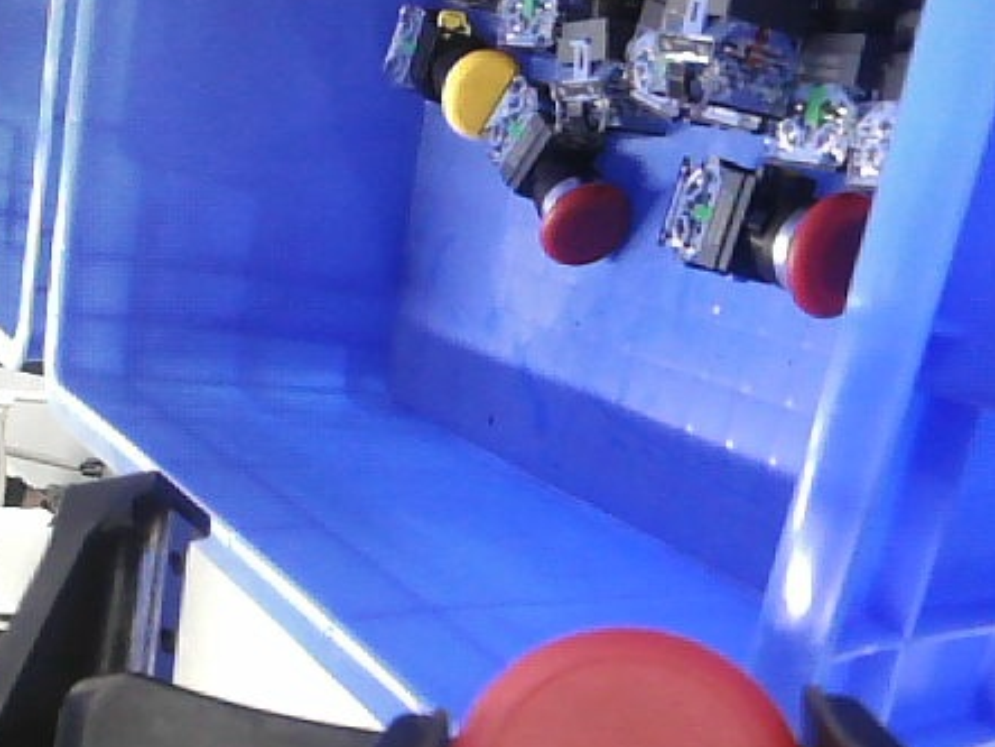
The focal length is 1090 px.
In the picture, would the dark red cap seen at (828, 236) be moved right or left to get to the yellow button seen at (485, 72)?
Left.
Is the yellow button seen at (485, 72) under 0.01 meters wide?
No.
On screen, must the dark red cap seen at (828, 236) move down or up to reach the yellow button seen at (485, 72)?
Up.
